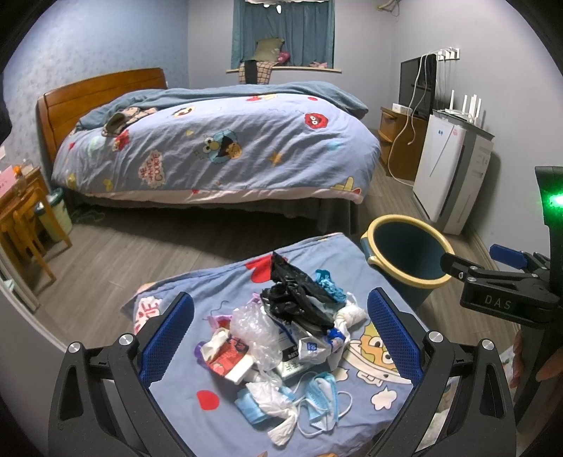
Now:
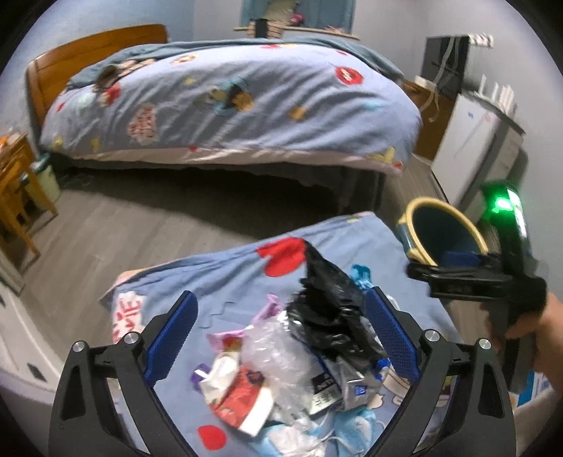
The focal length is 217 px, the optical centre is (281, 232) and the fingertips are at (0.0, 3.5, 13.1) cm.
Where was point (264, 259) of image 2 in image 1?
[250, 270]
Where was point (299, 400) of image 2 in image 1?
[271, 360]
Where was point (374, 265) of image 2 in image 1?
[337, 271]
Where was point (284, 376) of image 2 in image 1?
[259, 340]
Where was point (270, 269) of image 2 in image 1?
[255, 278]
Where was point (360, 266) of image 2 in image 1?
[321, 271]
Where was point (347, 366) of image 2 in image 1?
[300, 328]
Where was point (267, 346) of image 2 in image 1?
[246, 318]
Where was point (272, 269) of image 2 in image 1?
[256, 277]
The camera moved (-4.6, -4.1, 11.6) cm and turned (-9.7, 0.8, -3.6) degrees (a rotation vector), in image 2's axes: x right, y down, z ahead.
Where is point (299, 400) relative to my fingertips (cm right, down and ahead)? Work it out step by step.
Match in image 1: (271, 360)
Lens distortion: too large to triangulate
Depth ≈ 17.0 cm
Right of the camera ≈ 1.8 cm
Down from the camera ≈ 17.0 cm
Offset = (right, down, depth) - fingertips = (1.8, 17.0, 17.0) - (0.0, 3.5, 13.1) = (1.8, 13.5, 3.9) cm
Between the fingers? no
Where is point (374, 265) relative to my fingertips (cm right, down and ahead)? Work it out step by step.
Match in image 1: (337, 271)
Lens distortion: too large to triangulate
Depth ≈ 34.2 cm
Right of the camera ≈ 15.8 cm
Down from the camera ≈ 5.7 cm
Offset = (right, down, depth) - fingertips = (15.8, 5.7, 34.2) - (0.0, 3.5, 13.1) = (15.8, 2.2, 21.1) cm
Between the fingers? no
